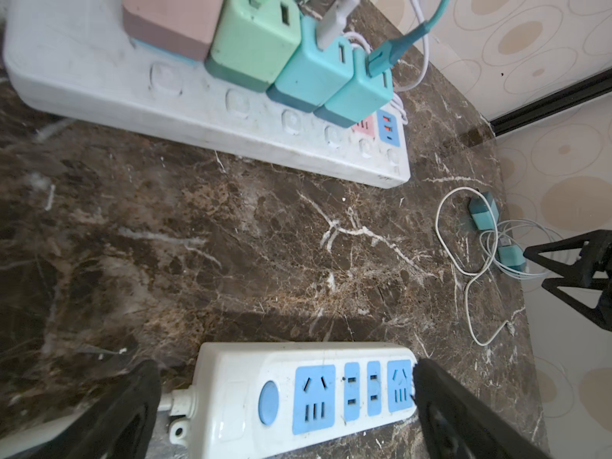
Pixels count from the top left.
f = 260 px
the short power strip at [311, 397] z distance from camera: 15.8 centimetres
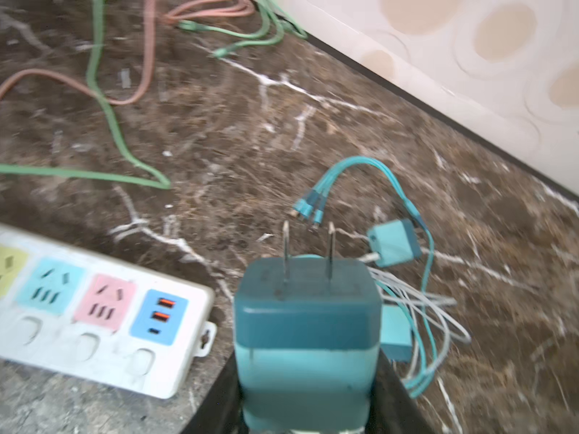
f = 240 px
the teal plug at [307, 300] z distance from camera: 6.4 centimetres
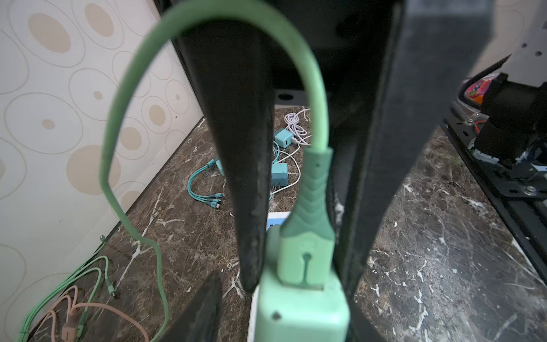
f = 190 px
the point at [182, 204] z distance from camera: 43.7 centimetres
